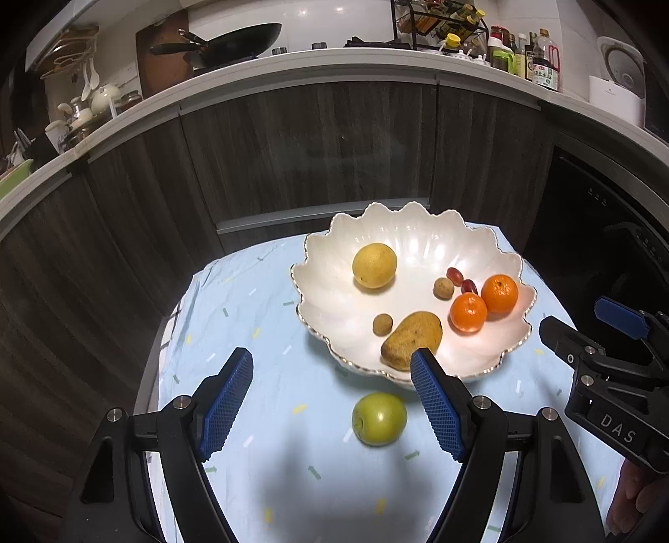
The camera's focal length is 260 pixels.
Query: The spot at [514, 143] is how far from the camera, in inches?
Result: approx. 19.8 in
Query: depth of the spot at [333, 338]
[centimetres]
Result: approx. 25.4 cm
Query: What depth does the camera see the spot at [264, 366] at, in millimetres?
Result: approx. 268 mm
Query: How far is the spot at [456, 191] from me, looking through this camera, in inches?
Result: approx. 24.3 in
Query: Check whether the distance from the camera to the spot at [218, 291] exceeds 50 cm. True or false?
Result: false
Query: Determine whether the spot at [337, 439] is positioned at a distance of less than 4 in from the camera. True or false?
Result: false
